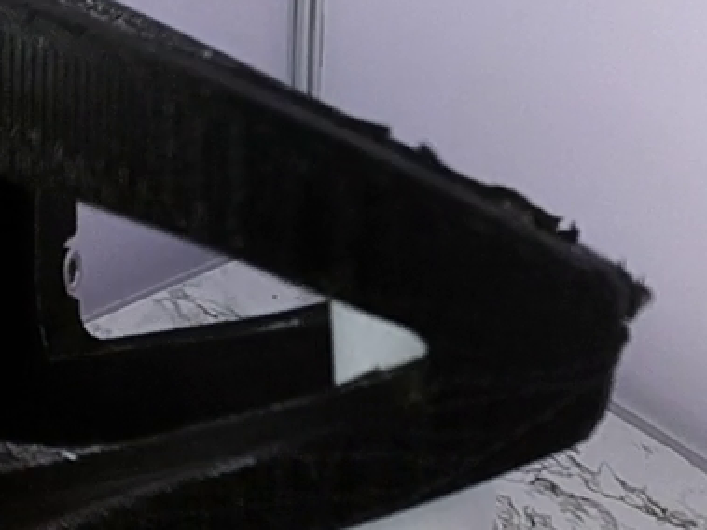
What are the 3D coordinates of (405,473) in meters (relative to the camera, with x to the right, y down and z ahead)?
(0.004, 0.016, 0.048)

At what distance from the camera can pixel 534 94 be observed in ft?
1.809

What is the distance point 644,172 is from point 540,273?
0.509 meters

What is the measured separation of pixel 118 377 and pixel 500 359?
50 millimetres

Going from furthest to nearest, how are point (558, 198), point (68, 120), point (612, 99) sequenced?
point (558, 198)
point (612, 99)
point (68, 120)

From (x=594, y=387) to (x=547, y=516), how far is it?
47.6 cm

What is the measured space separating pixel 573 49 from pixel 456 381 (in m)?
0.529

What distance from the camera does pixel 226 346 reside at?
0.075 m

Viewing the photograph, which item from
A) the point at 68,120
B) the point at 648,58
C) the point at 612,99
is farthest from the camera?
the point at 612,99

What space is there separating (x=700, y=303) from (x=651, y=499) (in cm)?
17.1

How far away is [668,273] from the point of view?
505 millimetres

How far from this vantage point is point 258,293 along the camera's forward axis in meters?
0.701

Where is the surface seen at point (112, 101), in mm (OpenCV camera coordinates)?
(-15, -10, 37)

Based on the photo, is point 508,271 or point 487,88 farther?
point 487,88

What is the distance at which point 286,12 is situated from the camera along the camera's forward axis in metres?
0.727

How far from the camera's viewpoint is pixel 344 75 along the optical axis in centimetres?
73.8

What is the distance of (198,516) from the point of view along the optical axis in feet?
0.155

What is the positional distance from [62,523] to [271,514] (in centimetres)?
1.7

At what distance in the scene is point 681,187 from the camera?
18.58 inches

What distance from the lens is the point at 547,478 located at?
49.7 cm

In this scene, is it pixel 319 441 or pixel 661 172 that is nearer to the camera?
pixel 319 441

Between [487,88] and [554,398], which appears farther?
[487,88]

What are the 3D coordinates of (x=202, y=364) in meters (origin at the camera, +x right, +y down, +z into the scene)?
(-0.018, 0.012, 0.076)
